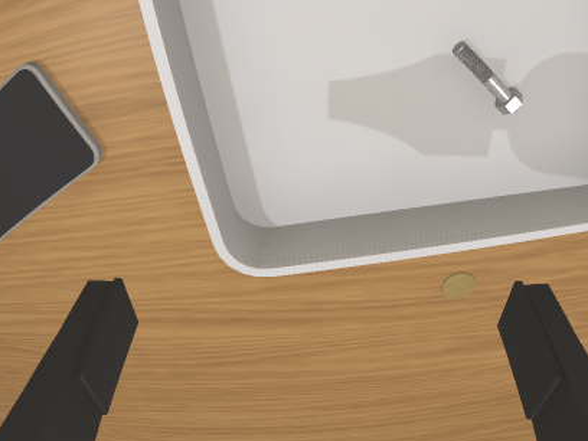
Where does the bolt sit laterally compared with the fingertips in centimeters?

Probably 7.8 cm to the right.

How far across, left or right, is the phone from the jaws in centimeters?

17.3 cm to the left to line up with the phone.

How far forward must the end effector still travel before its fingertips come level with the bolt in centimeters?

About 12.4 cm along the axis.

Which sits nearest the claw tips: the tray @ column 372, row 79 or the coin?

The tray.

